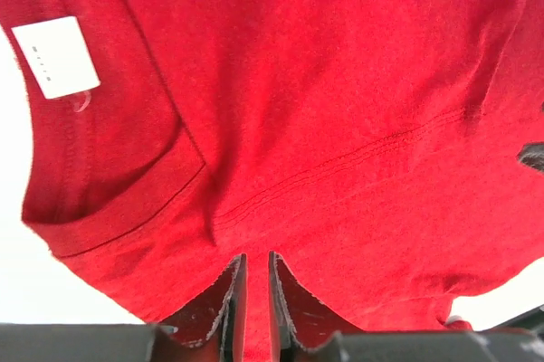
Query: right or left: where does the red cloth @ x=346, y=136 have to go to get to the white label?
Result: Left.
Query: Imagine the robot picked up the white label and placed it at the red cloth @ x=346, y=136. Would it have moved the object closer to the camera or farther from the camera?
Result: Farther.
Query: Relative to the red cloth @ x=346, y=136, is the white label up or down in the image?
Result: Up.
